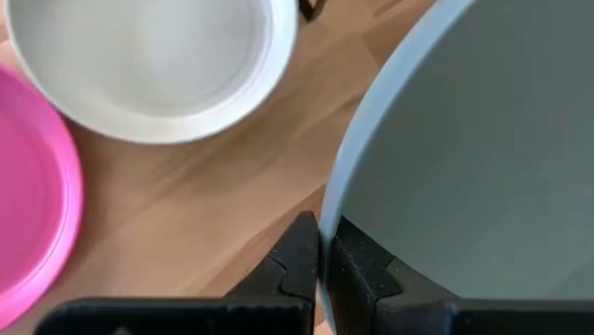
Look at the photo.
Input: distance camera the spot at pixel column 7, row 306
Reply in plain English.
Output: About 8.9 inches.
Input: When you look at this photo, can you tell me which of the two, the spot at pixel column 431, row 185 or the spot at pixel column 130, row 265, is positioned farther away from the camera that took it? Reply in plain English.
Output: The spot at pixel column 130, row 265 is further away.
Input: Depth reading at the spot at pixel column 184, row 240? Reply in plain English.
Output: I'd say 10.4 inches.
Input: Compute the depth of the spot at pixel column 248, row 39 in camera coordinates. Reply in plain English.
Output: It's roughly 10.9 inches from the lens.
Input: I'd like to know the distance between the spot at pixel column 184, row 240 and the spot at pixel column 431, row 185. Reply in plain English.
Output: It comes to 7.9 inches.
Input: Depth to the spot at pixel column 218, row 3, please. Reply in plain English.
Output: Roughly 10.8 inches.
Input: In the actual world, the spot at pixel column 207, row 123 is how far from the spot at pixel column 248, row 39? Reply in plain English.
Output: About 3.1 inches apart.
